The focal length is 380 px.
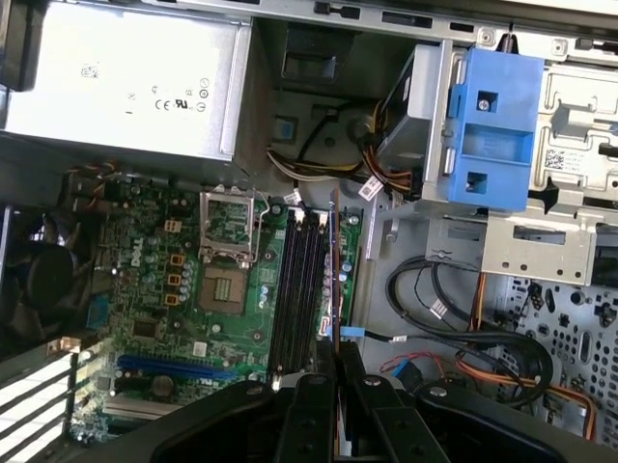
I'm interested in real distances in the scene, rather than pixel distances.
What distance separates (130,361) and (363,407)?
0.311 m

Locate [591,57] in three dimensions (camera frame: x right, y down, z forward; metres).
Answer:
(0.151, -0.096, 0.203)

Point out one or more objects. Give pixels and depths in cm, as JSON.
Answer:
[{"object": "motherboard", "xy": [194, 289], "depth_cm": 35.2}]

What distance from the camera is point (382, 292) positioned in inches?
14.35

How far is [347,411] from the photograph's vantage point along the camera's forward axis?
0.122 meters

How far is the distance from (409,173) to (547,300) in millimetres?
152

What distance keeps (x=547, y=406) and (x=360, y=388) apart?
25.5 cm

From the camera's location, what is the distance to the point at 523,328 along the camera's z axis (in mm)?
332

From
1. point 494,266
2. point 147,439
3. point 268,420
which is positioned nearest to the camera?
point 147,439

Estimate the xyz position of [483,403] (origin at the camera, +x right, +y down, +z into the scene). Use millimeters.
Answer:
(46, 44, 99)

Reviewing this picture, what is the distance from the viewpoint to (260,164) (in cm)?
30.4

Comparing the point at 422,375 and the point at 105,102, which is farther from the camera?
the point at 422,375

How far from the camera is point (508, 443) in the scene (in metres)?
0.087

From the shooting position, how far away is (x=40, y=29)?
8.23 inches

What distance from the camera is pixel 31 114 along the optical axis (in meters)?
0.210

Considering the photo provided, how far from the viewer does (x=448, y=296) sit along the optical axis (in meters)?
0.356

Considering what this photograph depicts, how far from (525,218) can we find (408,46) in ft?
0.382

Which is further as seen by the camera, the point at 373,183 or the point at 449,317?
the point at 449,317
